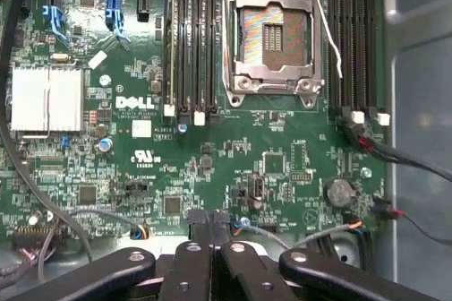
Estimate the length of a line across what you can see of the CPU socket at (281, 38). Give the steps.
Actual size ≈ 7.5 cm
Edge pixels: (222, 38), (320, 38)
Size in the image = 320 - 222 = 98 px
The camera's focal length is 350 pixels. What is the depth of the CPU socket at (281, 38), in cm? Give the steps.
Depth = focal length × actual size / size in the image = 350 × 7.5 / 98 = 26.8 cm
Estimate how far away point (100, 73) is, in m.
0.25
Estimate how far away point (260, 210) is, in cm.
25.5
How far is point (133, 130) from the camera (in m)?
0.25
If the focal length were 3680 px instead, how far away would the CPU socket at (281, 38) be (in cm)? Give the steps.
Depth = focal length × actual size / size in the image = 3680 × 7.5 / 98 = 281.6 cm
